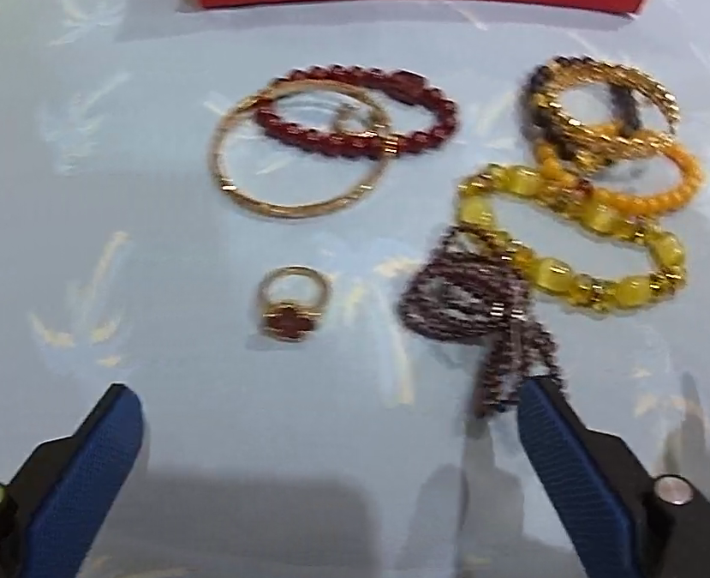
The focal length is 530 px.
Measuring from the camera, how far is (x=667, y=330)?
0.157 m

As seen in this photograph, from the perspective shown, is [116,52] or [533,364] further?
[116,52]

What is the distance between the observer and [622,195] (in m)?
0.173

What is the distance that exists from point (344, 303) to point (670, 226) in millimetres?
129

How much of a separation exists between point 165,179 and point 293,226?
0.159ft

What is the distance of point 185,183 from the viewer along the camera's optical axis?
6.67 inches

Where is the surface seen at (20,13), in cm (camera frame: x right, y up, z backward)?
(-17.8, 14.3, -21.0)

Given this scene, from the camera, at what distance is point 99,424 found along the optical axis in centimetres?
9.1

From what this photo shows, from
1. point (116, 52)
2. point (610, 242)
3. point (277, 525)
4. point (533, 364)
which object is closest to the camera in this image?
point (277, 525)

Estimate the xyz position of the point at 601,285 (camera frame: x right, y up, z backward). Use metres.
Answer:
(0.079, 0.000, -0.156)

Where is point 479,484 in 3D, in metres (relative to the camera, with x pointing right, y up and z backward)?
(0.034, -0.053, -0.133)

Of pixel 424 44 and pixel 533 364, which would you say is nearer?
pixel 533 364

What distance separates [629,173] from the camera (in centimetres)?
18.6

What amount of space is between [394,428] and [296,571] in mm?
46

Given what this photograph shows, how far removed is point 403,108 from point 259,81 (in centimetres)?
5.7

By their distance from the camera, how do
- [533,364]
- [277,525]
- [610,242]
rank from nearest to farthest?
[277,525] < [533,364] < [610,242]

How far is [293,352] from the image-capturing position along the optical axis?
14.7 centimetres

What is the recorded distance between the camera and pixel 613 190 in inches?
7.14

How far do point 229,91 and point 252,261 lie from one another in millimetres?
77

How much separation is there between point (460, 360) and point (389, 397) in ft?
0.077

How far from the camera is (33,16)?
20.9 cm

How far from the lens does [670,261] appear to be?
164 mm

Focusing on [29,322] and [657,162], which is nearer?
[29,322]
